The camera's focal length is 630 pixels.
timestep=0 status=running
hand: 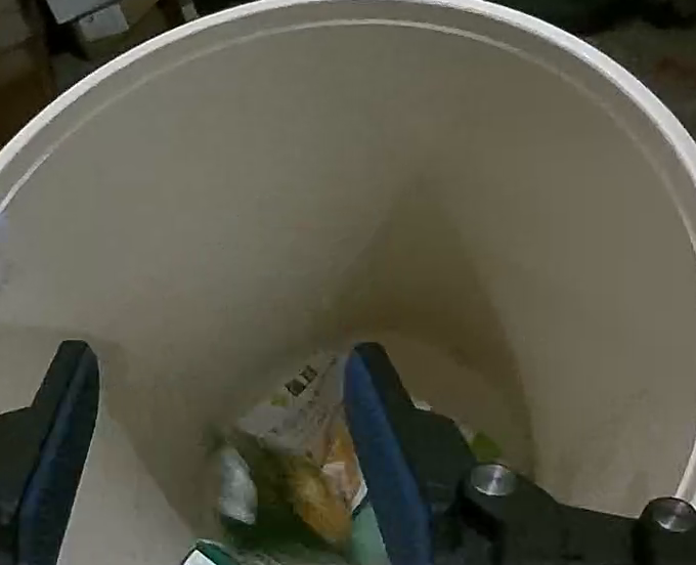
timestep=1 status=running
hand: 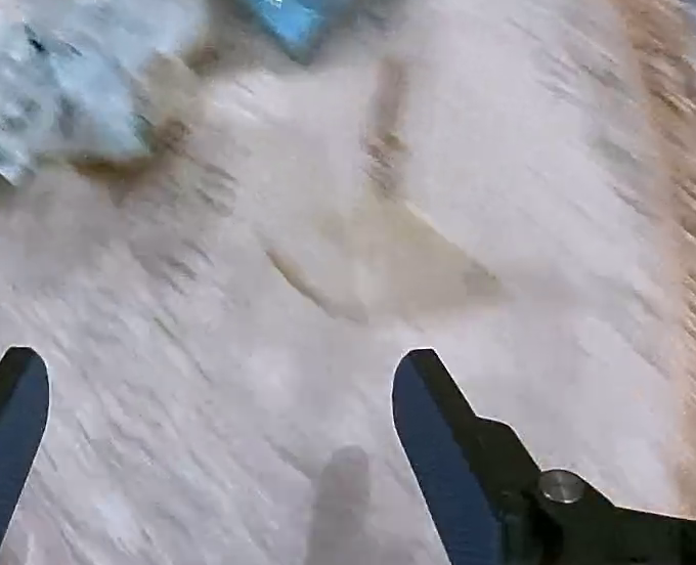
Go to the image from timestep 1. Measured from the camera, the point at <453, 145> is 19 centimeters away.
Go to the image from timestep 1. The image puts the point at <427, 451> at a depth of 10 centimeters.
